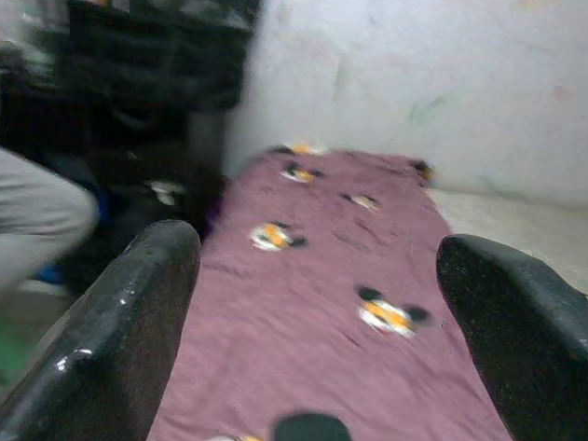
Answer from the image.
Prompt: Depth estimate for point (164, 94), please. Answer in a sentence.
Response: Measured from the camera, point (164, 94) is 96.6 cm away.

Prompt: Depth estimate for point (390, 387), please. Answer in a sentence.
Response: Measured from the camera, point (390, 387) is 53.4 cm away.

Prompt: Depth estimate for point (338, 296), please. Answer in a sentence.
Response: Measured from the camera, point (338, 296) is 72.3 cm away.

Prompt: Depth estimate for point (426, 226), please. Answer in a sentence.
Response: Measured from the camera, point (426, 226) is 102.7 cm away.

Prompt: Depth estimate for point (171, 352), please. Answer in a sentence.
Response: Measured from the camera, point (171, 352) is 8.3 cm away.

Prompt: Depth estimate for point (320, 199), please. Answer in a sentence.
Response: Measured from the camera, point (320, 199) is 108.4 cm away.

